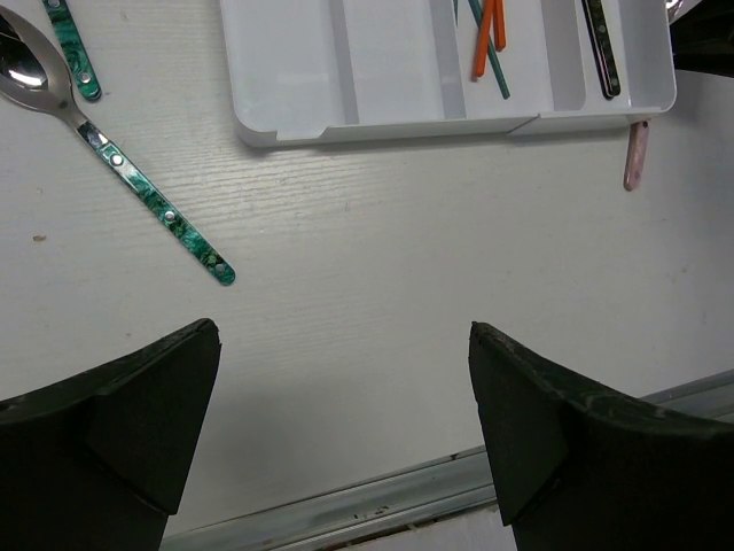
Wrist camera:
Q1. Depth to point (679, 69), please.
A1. Depth: 16.3 inches.

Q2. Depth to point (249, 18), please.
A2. Depth: 12.1 inches.

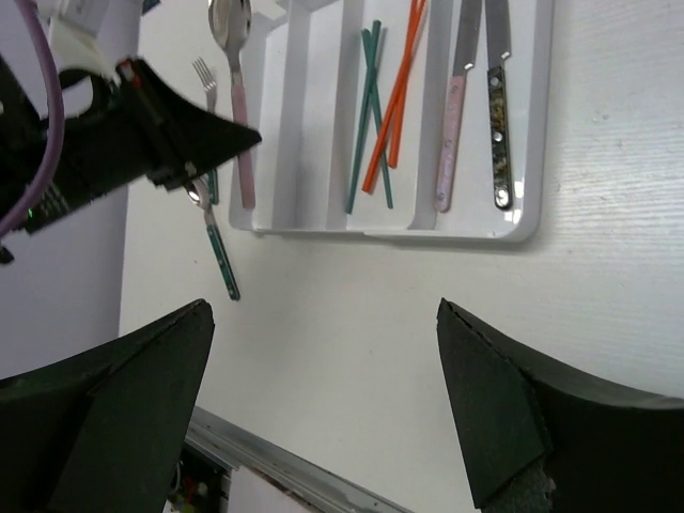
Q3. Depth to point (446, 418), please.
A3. Depth: 14.0 inches.

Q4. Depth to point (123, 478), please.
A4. Depth: 3.5 inches.

